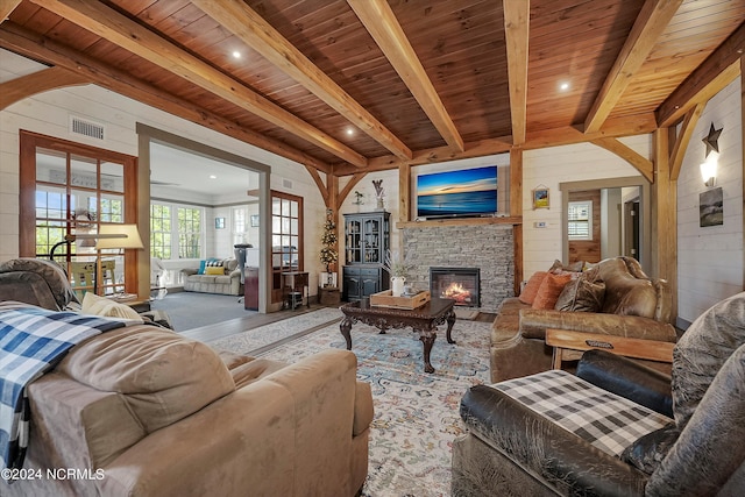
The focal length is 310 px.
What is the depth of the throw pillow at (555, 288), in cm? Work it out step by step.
Edge pixels: (562, 273), (538, 309)
True size ≈ 35.1 cm
Apparent size = √((562 - 538)² + (309 - 273)²) = 43 px
Distance from the camera = focal length · true size / apparent size = 310 · 35.1 / 43 = 253.0 cm
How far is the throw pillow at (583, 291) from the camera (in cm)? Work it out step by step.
Edge pixels: (560, 294), (604, 294)
True size ≈ 31.0 cm
Apparent size = 604 - 560 = 44 px
Distance from the camera = focal length · true size / apparent size = 310 · 31.0 / 44 = 218.4 cm
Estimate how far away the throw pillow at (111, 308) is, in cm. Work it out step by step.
Edge pixels: (81, 302), (142, 317)
True size ≈ 32.1 cm
Apparent size = √((142 - 81)² + (317 - 302)²) = 63 px
Distance from the camera = focal length · true size / apparent size = 310 · 32.1 / 63 = 158.0 cm
